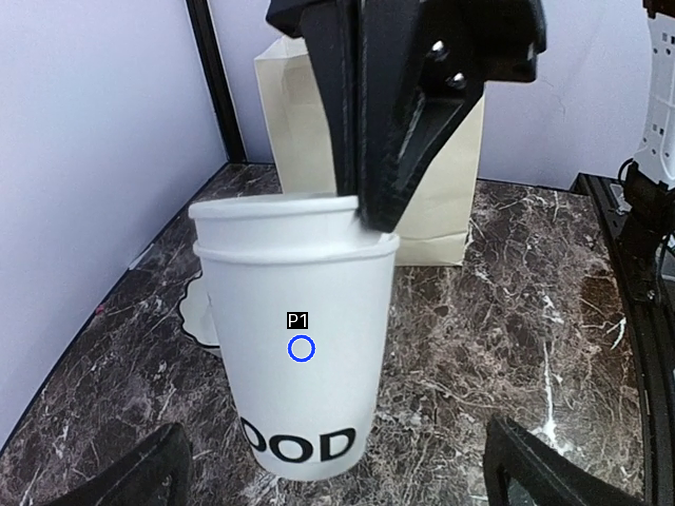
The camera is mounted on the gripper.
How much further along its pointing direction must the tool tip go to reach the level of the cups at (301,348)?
0.036 m
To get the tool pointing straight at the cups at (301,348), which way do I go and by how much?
left by 0.012 m, then up by 0.007 m
